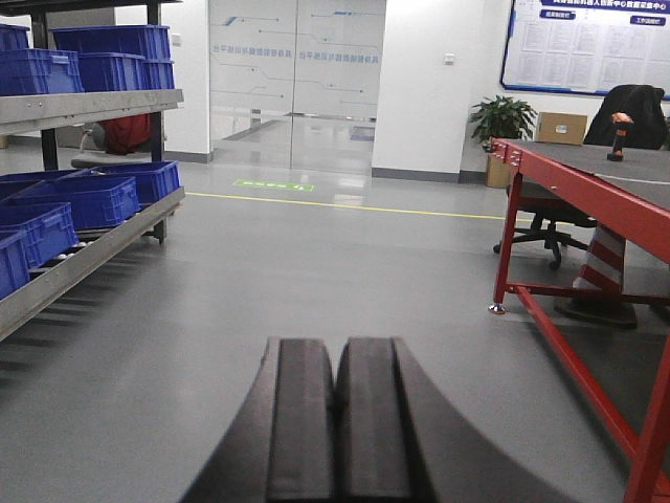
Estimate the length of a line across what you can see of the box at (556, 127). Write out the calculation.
True size ≈ 23.0 cm
Opposite edges: (537, 126), (585, 130)
Apparent size = √((585 − 537)² + (130 − 126)²) = 48 px
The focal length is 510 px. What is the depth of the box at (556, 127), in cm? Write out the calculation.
Distance = focal length × true size ÷ apparent size = 510 × 23.0 ÷ 48 = 244.4 cm
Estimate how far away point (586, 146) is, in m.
2.470
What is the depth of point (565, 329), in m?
2.258
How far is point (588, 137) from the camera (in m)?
3.124
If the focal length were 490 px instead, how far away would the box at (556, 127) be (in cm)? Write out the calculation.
Distance = focal length × true size ÷ apparent size = 490 × 23.0 ÷ 48 = 234.8 cm
